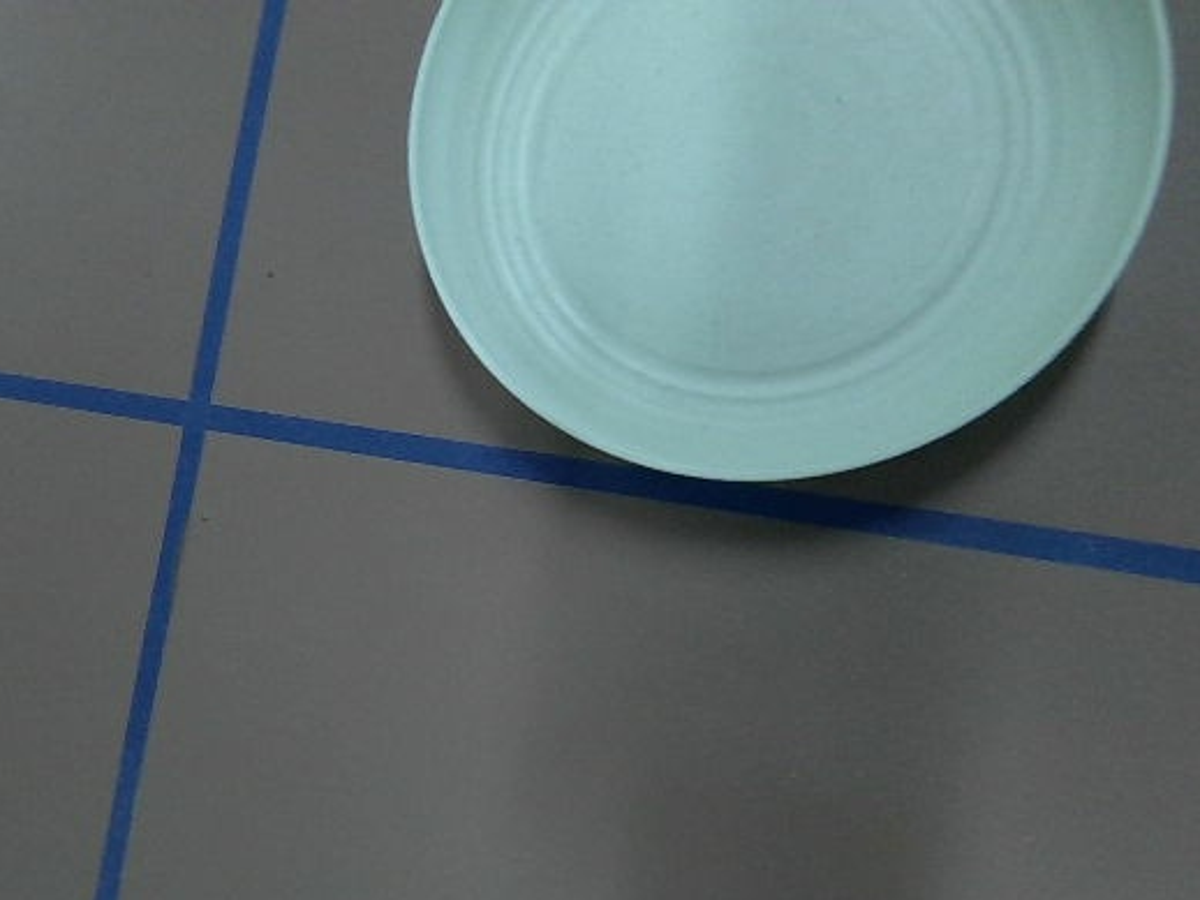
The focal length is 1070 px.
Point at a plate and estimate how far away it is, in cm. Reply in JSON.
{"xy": [745, 237], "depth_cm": 35.2}
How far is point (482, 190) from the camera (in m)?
0.365
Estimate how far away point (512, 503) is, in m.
0.375
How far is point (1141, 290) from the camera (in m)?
0.322
